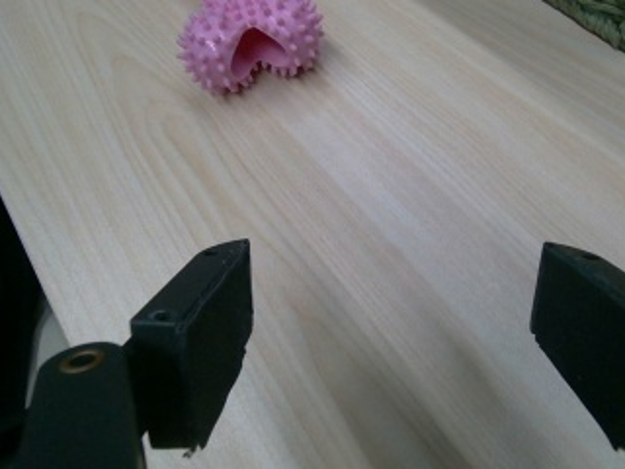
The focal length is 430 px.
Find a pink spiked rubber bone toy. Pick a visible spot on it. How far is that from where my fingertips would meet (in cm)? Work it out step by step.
Where the fingertips would meet: at (384, 259), depth: about 11.2 cm
Pink spiked rubber bone toy: at (247, 34), depth: about 17.1 cm
Ahead = object depth - fingertip depth = 17.1 - 11.2 = 5.9 cm
Right of the fingertips: about -5.1 cm
Down from the fingertips: about -8.7 cm
Straight-line distance = sqrt(ahead^2 + right^2 + down^2) = sqrt(5.9^2 + (-5.1)^2 + (-8.7)^2) = 11.7 cm
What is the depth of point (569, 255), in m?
0.087
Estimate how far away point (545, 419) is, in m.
0.122
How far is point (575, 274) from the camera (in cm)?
8.3
